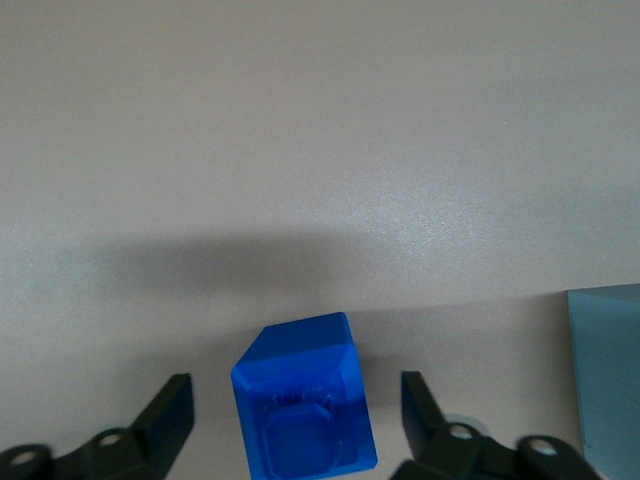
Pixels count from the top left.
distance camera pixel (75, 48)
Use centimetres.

Pixel (75, 48) sits about 20.3 cm away.

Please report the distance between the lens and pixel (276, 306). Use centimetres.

Close to 19.8 cm.

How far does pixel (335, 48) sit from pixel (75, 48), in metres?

The distance is about 0.138 m.

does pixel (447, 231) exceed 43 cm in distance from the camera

No.

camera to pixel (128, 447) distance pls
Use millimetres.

Roughly 97 mm.

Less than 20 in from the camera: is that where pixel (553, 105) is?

Yes.

